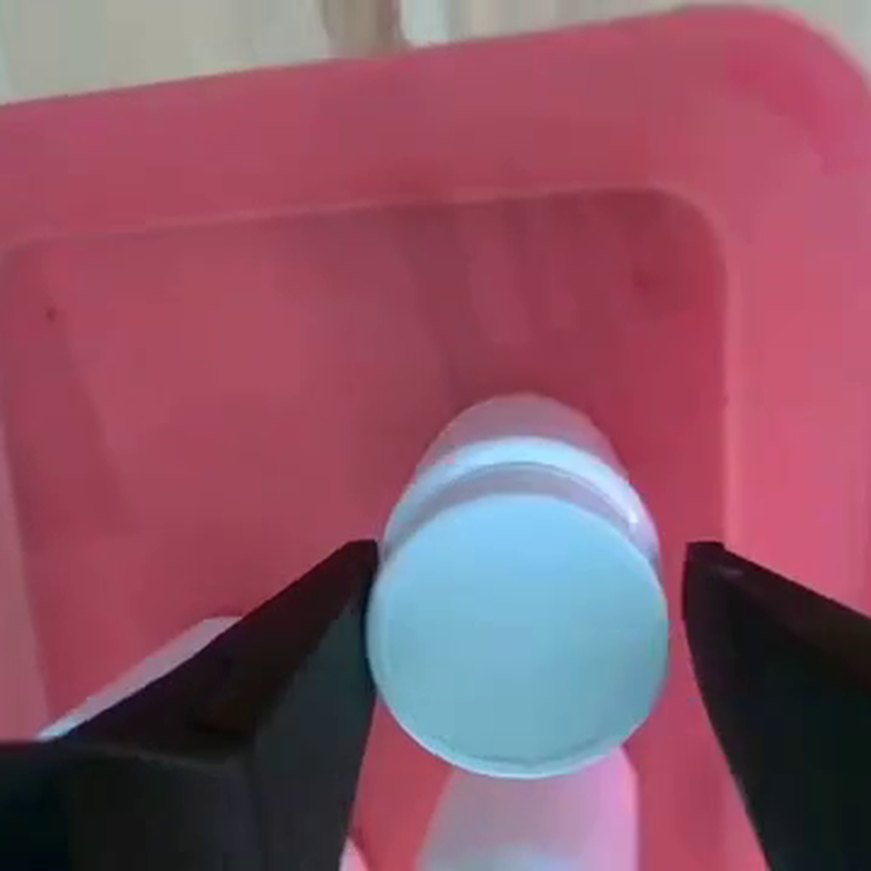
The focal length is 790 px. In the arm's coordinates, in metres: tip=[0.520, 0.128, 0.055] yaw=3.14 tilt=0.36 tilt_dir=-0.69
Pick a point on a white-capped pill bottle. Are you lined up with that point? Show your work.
White-capped pill bottle: pixel (518, 613)
Going straight down, the gripper lands at: (544, 571)
Offset right in the picture ≈ 0.000 m
Offset up in the picture ≈ -0.001 m
Picture right, in the arm's axes = (cos(yaw), sin(yaw)) = (cos(3.14), sin(3.14)) = (-1.000, 0.002)
Picture up, in the arm's axes = (-sin(yaw), cos(yaw)) = (-0.002, -1.000)
Move = offset right × picture right + offset up × picture up = 0.000 × (-1.000, 0.002) + (-0.001) × (-0.002, -1.000) = (0.000, 0.001) m
Target = tip + move = (0.520, 0.128) + (0.000, 0.001) = (0.520, 0.129) m
Length of the move = √(0.000² + 0.001²) = 0.001 m
Lined up (within 0.02 m)? 0.001 < 0.02, so yes
